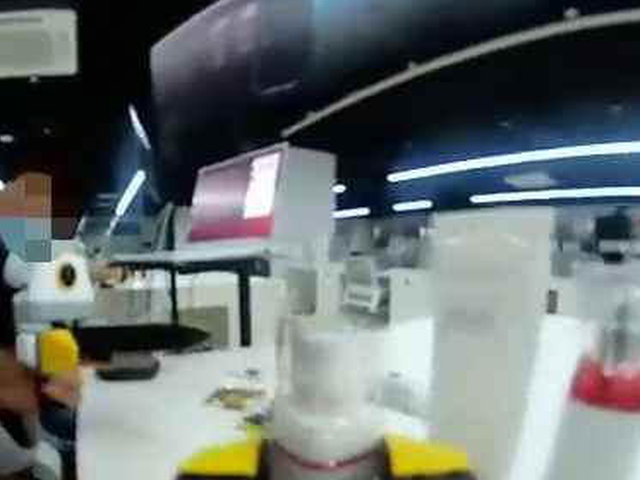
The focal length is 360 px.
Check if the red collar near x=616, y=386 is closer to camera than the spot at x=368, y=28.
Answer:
Yes
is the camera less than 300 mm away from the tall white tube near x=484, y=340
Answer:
Yes
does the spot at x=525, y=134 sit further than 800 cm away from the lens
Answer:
No
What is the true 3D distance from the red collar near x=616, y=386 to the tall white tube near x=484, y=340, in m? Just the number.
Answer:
0.057
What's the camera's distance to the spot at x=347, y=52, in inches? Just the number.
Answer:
117.1
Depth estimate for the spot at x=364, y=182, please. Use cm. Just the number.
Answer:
571.3
